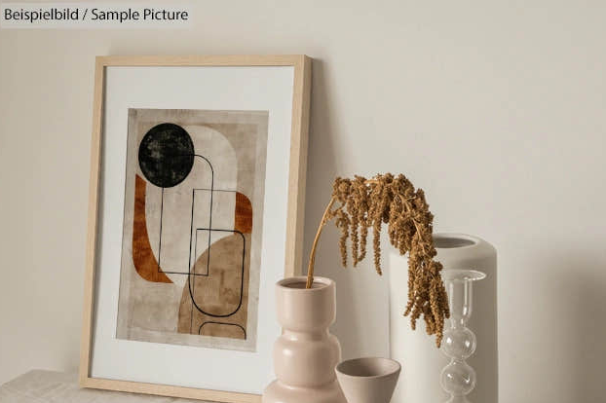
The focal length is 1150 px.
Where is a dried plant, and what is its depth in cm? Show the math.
Position in the image: (402, 236)
Edge pixels: (338, 177), (447, 317)
Size in the image = √((447 − 338)² + (317 − 177)²) = 177 px
Physical size ≈ 21.3 cm
Depth = focal length × physical size ÷ size in the image = 1150 × 21.3 ÷ 177 = 138.4 cm
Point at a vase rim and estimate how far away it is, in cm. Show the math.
Position in the image: (369, 365)
Edge pixels: (335, 368), (400, 367)
Size in the image = √((400 − 335)² + (368 − 367)²) = 65 px
Physical size ≈ 7.9 cm
Depth = focal length × physical size ÷ size in the image = 1150 × 7.9 ÷ 65 = 139.8 cm
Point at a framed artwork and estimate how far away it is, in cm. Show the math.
Position in the image: (191, 222)
Edge pixels: (168, 394), (214, 58)
Size in the image = √((214 − 168)² + (394 − 58)²) = 339 px
Physical size ≈ 51.0 cm
Depth = focal length × physical size ÷ size in the image = 1150 × 51.0 ÷ 339 = 173.0 cm
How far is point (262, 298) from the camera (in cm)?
169.7
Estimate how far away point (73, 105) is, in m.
1.824
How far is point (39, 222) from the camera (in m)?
1.863
